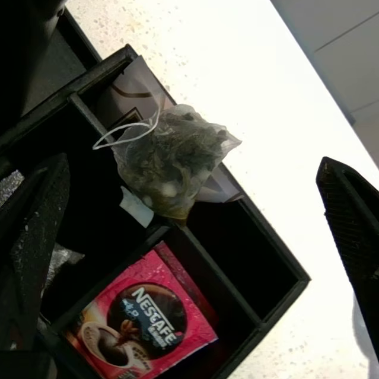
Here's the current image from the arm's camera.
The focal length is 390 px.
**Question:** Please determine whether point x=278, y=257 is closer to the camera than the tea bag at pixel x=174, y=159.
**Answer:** no

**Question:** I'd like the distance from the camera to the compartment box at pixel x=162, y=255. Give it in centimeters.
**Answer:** About 22.2 cm from the camera.

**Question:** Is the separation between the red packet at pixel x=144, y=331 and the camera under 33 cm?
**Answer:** yes

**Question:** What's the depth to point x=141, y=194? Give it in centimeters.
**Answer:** Approximately 18.0 cm.

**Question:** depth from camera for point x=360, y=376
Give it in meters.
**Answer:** 0.370 m or so.

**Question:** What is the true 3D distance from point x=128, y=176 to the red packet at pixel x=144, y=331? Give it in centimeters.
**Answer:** Roughly 9.8 cm.

